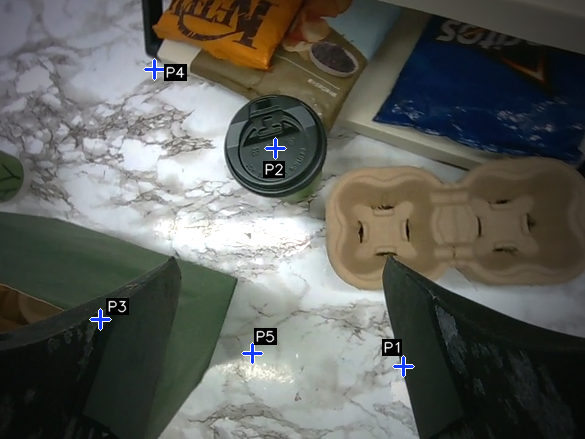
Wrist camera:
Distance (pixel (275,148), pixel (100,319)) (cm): 23.0
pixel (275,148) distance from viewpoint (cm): 30.1
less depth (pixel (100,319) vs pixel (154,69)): pixel (100,319)
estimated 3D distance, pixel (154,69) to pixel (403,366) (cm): 47.9
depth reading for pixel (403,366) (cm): 12.5
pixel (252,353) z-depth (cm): 39.7
